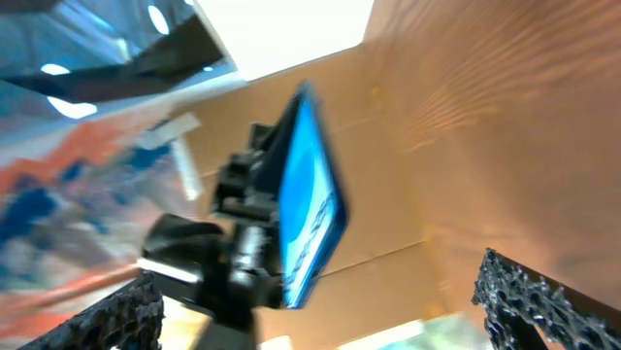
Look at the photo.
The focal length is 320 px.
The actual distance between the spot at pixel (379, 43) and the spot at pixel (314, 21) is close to 6.6in.
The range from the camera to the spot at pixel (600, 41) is 10.2in.
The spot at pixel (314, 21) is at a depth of 30.4in.
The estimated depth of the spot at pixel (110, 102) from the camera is 35.0in.
